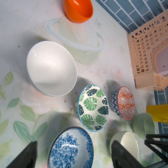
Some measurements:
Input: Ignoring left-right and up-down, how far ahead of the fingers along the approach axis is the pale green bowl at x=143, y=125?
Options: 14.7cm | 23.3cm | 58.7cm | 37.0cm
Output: 23.3cm
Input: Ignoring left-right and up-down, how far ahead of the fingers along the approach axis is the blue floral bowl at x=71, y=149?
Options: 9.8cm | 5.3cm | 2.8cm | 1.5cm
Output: 9.8cm
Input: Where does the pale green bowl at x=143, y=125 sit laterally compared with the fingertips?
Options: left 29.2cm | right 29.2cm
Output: right 29.2cm
